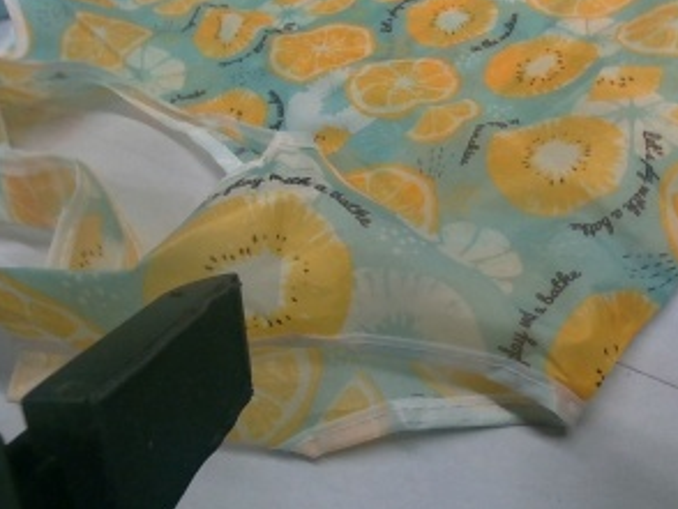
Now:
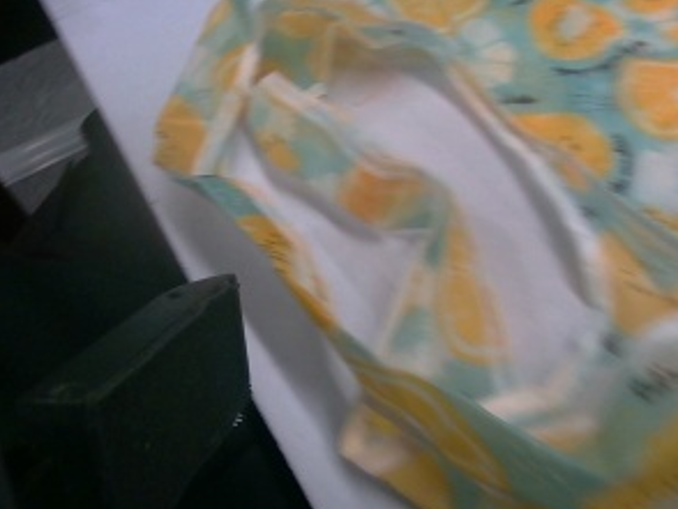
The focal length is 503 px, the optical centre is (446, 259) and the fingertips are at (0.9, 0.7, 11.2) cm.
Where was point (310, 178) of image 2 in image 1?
out of view
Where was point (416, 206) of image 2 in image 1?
[72, 190]
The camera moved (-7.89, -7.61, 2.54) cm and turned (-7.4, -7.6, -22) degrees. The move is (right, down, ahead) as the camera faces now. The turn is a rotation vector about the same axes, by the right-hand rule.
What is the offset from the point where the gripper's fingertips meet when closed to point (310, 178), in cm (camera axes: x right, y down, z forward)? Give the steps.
Same point in image 1: out of view, so can't triangulate
Depth ≈ 18.0 cm
Right of the camera = (x - centre x) · depth / focal length = (310 - 446) · 18.0 / 503 = -4.9 cm
Down from the camera = (y - centre y) · depth / focal length = (178 - 259) · 18.0 / 503 = -2.9 cm
Offset = (right, down, depth) - fingertips = (-4.9, -2.9, 18.0) - (0.9, 0.7, 11.2) = (-5.8, -3.6, 6.8) cm
Between the fingers? no
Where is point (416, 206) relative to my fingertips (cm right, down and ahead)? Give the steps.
Same point in image 1: (72, 190)
Lens distortion: small
Without the rotation = (72, 190) rotated by (7.4, 7.6, 22) degrees = (214, 13)
Parallax in x = 214 - 416 = -202 px
Pixels from centre = 214 - 446 = -232 px
Depth = (focal length · move right - pixels from centre · move ahead) / parallax = (503 · (-7.89) - (-232) · 2.54) / (-202) = (-3968.67 - (-589.28)) / (-202) = -3379.39 / (-202) = 16.7 cm
Right of the camera = (x - centre x) · depth / focal length = (416 - 446) · 16.7 / 503 = -1.0 cm
Down from the camera = (y - centre y) · depth / focal length = (206 - 259) · 16.7 / 503 = -1.8 cm
Offset = (right, down, depth) - fingertips = (-1.0, -1.8, 16.7) - (0.9, 0.7, 11.2) = (-1.9, -2.5, 5.5) cm
Between the fingers? no
